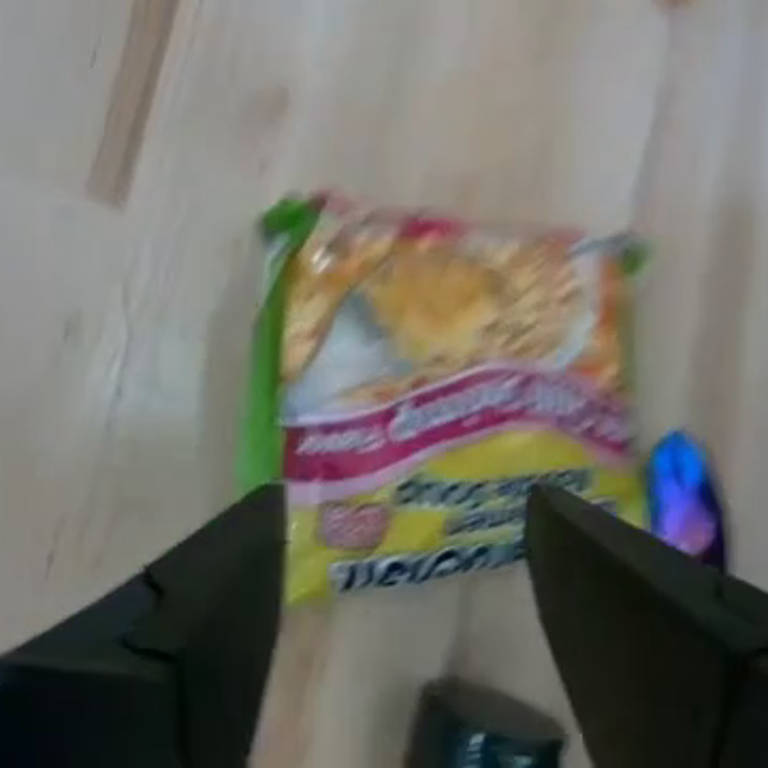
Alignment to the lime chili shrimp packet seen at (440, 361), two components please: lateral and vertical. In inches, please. Right: 0.5 in, up: 0.1 in
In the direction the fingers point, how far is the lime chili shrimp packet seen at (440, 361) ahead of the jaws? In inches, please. Approximately 2.9 in
